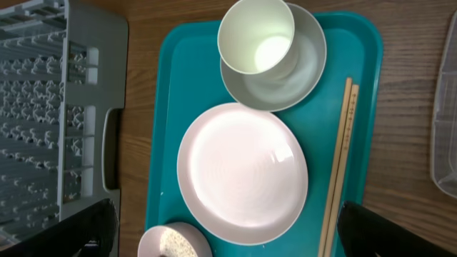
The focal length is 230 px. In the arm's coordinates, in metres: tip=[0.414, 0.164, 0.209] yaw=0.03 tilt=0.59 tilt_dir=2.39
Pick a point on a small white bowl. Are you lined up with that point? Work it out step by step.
Small white bowl: pixel (175, 246)
Spot straight below the gripper: (298, 155)
Gap right in the image ≈ -0.187 m
Gap up in the image ≈ -0.158 m
Image right, in the arm's axes = (cos(yaw), sin(yaw)) = (cos(0.03), sin(0.03)) = (1.000, 0.030)
Image up, in the arm's axes = (-sin(yaw), cos(yaw)) = (-0.030, 1.000)
Move = gap right × image right + gap up × image up = -0.187 × (1.000, 0.030) + (-0.158) × (-0.030, 1.000) = (-0.182, -0.164) m
Goal = tip + move = (0.414, 0.164) + (-0.182, -0.164) = (0.232, 0.000) m
Distance to move = √((-0.182)² + (-0.164)²) = 0.245 m
Lined up (within 0.02 m)? 0.245 ≥ 0.02, so no
